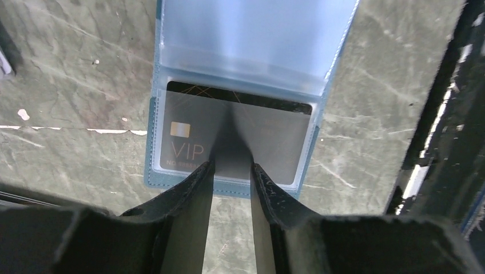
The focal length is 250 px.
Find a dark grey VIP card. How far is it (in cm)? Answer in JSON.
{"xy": [271, 119], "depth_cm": 14.9}
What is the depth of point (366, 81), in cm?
15.3
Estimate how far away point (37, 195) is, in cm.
17.5
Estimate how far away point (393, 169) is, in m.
0.18
